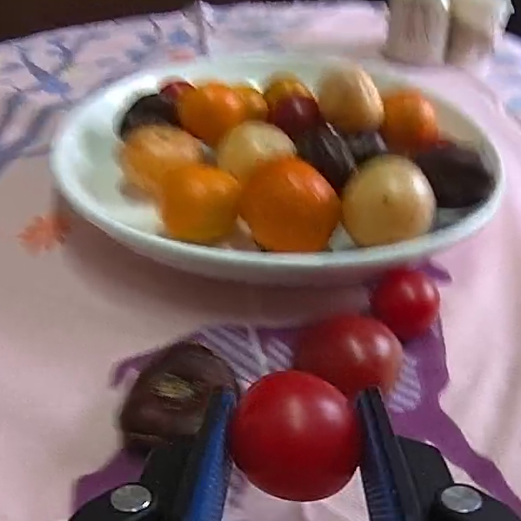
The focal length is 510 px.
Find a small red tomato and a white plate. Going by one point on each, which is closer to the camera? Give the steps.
Small red tomato: pixel (293, 436), depth ≈ 10.3 cm
White plate: pixel (85, 165), depth ≈ 26.3 cm
Comparison: 10.3 < 26.3
Closer to the camera: small red tomato
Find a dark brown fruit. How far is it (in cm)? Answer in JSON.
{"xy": [460, 180], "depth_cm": 21.8}
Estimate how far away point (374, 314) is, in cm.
20.9
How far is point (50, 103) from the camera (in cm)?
37.4
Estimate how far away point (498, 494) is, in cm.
16.2
